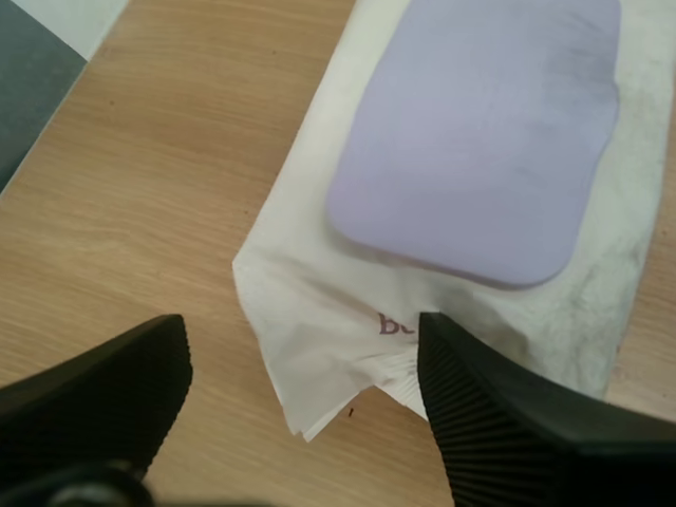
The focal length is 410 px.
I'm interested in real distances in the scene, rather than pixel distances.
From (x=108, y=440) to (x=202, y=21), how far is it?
0.850ft

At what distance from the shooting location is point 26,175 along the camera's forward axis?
0.23 metres

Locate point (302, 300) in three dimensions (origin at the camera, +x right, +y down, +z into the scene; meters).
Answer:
(-0.014, 0.016, 0.134)

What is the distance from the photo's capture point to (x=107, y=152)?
23.3 centimetres

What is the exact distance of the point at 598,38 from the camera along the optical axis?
125 mm

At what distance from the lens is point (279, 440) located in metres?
0.17

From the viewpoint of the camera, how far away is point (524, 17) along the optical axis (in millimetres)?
133

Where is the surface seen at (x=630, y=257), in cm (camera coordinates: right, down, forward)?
(8.0, 0.1, 11.5)

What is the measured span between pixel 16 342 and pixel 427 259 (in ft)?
0.69

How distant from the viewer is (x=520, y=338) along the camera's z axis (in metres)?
0.11

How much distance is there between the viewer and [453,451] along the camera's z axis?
0.09 m

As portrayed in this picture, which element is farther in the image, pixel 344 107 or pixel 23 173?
pixel 23 173

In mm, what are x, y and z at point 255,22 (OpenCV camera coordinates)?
(-56, -141, 251)

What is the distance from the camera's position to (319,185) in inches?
5.20

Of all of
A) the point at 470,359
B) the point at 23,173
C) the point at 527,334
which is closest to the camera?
the point at 470,359

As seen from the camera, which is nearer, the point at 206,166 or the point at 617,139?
the point at 617,139

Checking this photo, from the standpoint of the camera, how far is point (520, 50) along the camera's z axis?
127 millimetres

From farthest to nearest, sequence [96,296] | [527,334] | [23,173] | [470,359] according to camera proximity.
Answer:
[23,173] → [96,296] → [527,334] → [470,359]

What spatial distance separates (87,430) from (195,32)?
25.3 centimetres

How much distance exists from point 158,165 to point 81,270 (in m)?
0.07

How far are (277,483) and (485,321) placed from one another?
0.11 m

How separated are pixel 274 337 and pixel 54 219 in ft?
0.55

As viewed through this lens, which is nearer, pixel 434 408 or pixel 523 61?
pixel 434 408
